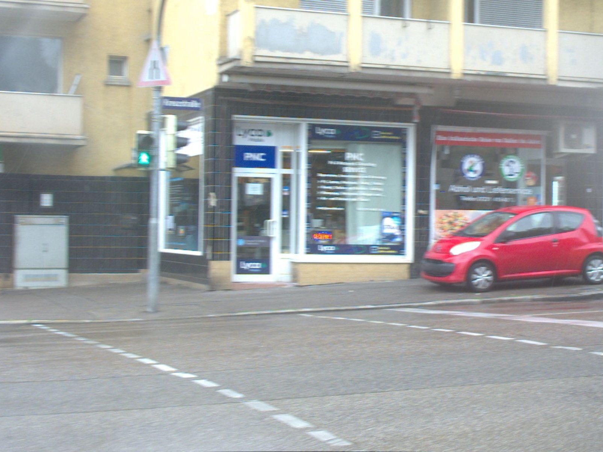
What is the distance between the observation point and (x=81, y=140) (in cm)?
2812

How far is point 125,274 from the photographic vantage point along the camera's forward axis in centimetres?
2963

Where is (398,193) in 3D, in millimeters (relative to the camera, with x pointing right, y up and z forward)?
(1921, 638, 25596)

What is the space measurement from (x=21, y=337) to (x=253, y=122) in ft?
29.7

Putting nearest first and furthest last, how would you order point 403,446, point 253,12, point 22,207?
point 403,446 < point 253,12 < point 22,207

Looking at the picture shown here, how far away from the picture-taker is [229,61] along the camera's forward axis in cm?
2389

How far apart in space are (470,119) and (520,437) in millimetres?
18183

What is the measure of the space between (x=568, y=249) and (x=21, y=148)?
1261cm

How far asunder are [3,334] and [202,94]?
912 centimetres

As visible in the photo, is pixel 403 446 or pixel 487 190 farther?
pixel 487 190

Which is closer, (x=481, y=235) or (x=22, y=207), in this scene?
(x=481, y=235)

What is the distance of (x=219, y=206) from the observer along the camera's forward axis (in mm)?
24291

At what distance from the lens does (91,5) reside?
92.4 ft

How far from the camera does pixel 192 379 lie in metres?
11.5

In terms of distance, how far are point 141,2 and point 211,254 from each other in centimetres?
780

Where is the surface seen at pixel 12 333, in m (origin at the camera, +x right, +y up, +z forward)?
(-4.04, -1.50, 18.07)

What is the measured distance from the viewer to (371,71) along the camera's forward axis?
23586mm

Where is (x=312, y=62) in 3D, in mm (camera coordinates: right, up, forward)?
(205, 2922, 23183)

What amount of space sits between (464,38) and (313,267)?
204 inches

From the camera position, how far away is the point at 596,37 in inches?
994

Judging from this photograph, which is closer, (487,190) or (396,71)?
(396,71)

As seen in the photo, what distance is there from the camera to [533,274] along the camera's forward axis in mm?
22952

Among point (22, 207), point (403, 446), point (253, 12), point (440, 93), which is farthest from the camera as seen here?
point (22, 207)
